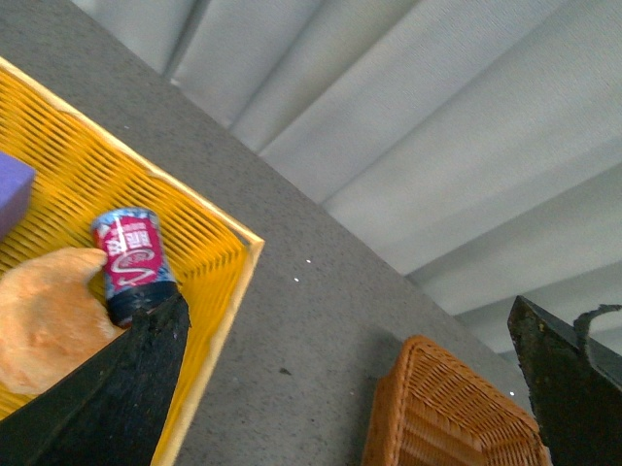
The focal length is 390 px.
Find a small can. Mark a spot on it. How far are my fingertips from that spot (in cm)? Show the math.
Where the fingertips would meet: at (350, 309), depth ≈ 10.2 cm
Small can: at (132, 260), depth ≈ 26.5 cm
Ahead = object depth - fingertip depth = 26.5 - 10.2 = 16.3 cm
Right of the fingertips ≈ -13.2 cm
Down from the fingertips ≈ -0.3 cm
Total distance = √(ahead² + right² + down²) = √(16.3² + (-13.2)² + (-0.3)²) = 21.0 cm
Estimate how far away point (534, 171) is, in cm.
38.0
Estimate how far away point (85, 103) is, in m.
0.35
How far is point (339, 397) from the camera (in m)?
0.39
